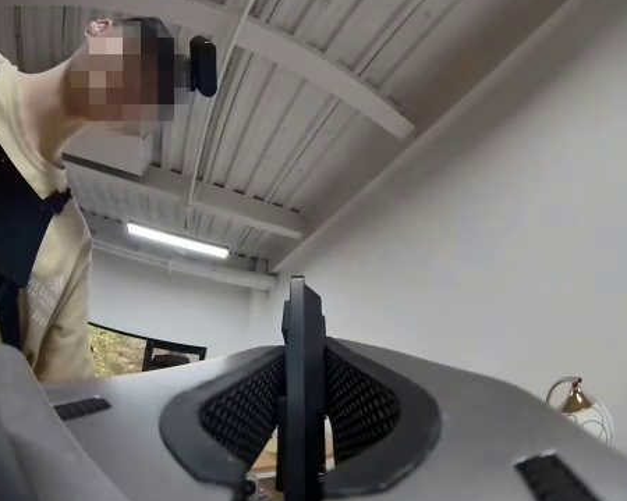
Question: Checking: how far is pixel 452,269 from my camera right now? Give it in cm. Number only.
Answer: 112.0

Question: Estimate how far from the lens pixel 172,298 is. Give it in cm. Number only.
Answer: 310.1

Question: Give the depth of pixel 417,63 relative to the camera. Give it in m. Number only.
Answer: 1.135

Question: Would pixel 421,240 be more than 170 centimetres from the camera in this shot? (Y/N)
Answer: N

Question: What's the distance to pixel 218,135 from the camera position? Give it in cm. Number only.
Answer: 166.0

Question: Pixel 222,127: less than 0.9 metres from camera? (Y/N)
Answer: N

